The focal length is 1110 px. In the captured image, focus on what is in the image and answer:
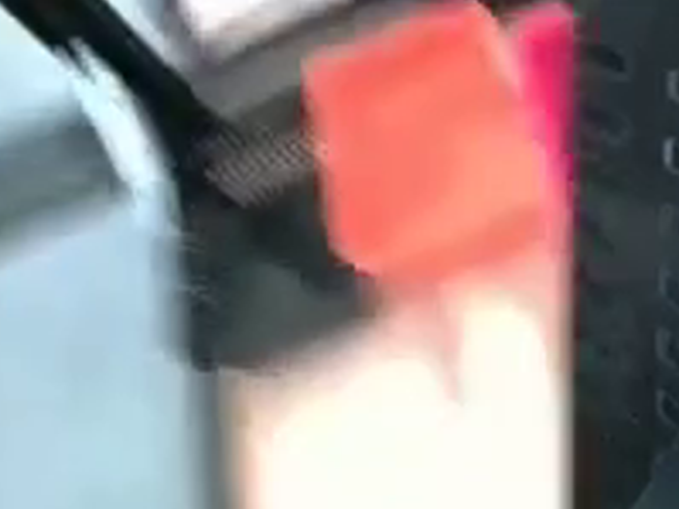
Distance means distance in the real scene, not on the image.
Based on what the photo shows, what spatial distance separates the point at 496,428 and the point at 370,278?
0.385 ft

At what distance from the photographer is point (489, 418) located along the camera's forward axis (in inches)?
23.60

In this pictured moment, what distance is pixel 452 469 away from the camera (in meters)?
0.595

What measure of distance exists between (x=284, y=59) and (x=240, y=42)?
4.4 cm

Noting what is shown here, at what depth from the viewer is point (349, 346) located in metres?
0.668

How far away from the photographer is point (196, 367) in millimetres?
710

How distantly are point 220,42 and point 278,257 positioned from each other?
199 mm

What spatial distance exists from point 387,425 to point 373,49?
251 millimetres

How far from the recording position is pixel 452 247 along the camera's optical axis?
2.064ft

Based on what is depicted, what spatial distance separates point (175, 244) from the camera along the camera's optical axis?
726 mm

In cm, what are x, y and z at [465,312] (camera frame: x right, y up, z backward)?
(7.4, -3.4, -64.1)

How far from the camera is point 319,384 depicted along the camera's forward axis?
66.5cm

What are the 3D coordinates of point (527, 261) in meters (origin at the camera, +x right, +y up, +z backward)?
(0.110, -0.004, -0.638)

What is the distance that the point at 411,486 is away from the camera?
0.602 metres

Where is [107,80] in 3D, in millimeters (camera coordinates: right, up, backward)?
(-143, 113, -772)

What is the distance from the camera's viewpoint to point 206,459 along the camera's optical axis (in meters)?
0.676
